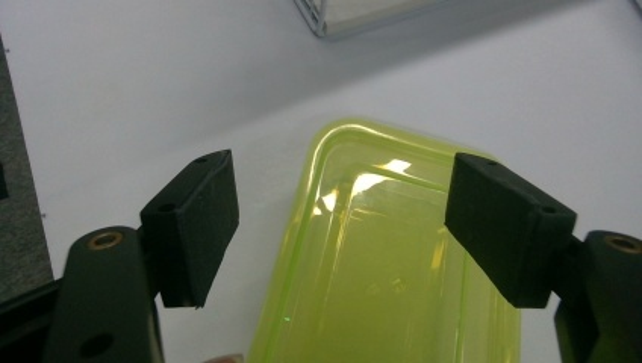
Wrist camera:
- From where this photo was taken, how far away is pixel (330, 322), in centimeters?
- 18.3 cm
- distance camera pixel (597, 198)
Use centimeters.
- 22.5 cm
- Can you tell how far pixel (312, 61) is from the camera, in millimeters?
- 241 mm
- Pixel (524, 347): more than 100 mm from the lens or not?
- yes
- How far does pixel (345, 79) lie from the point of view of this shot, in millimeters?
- 239 mm
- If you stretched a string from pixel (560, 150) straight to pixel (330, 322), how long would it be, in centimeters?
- 20.3 cm
